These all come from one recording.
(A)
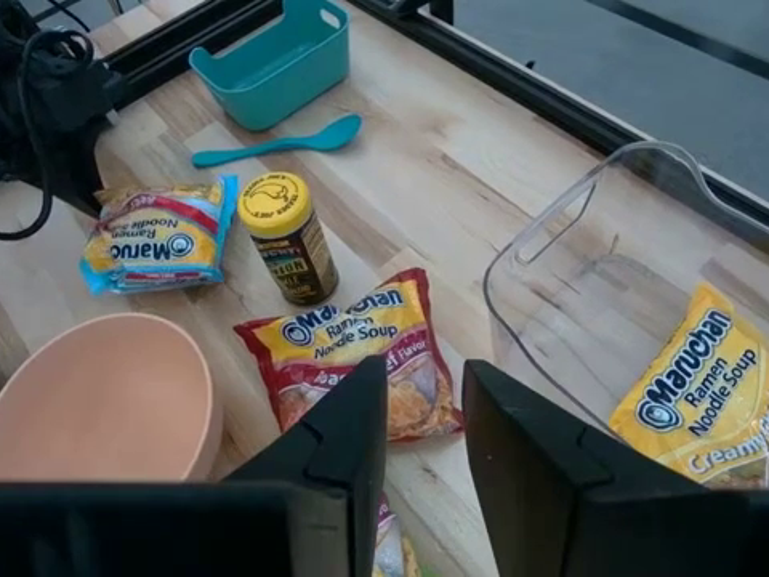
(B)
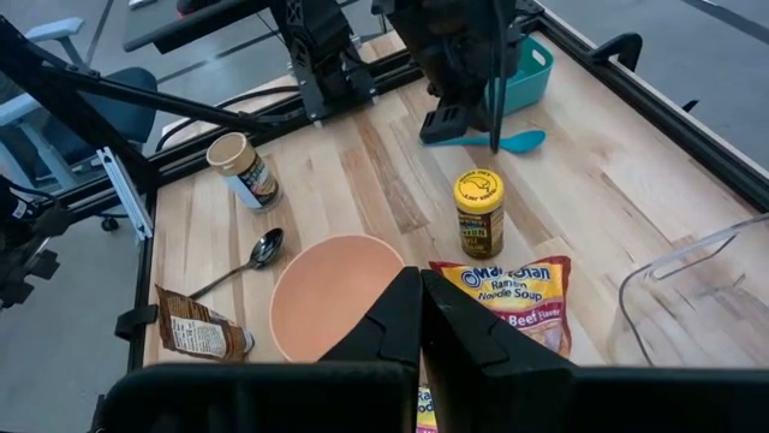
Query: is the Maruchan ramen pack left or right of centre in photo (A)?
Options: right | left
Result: left
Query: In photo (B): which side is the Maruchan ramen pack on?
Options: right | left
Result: right
